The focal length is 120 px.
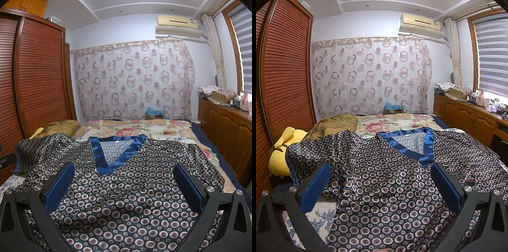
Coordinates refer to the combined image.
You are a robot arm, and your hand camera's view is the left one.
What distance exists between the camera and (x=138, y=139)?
453mm

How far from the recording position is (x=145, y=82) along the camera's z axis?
6.734 ft

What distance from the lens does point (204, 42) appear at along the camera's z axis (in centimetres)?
153.7

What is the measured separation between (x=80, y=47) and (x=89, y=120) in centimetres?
159.1

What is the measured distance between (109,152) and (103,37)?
2352mm

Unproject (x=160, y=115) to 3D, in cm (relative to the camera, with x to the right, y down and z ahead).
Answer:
(59.7, -18.9, 202.4)

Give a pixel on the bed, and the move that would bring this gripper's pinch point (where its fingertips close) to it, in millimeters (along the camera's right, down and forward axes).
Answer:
[146,128], offset (236, -14, 1222)

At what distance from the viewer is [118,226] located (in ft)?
0.528

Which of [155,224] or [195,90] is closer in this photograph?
[155,224]

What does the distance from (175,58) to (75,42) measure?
2047 mm

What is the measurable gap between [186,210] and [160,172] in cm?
13.3

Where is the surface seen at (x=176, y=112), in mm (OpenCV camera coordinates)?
(954, -252, 2100)

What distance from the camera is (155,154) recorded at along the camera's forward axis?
0.379 m

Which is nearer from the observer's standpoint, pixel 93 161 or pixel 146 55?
pixel 93 161

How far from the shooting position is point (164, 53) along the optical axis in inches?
70.63

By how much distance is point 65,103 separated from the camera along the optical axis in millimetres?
1322

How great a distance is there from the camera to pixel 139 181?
0.277 meters

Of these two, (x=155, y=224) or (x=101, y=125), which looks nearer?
(x=155, y=224)
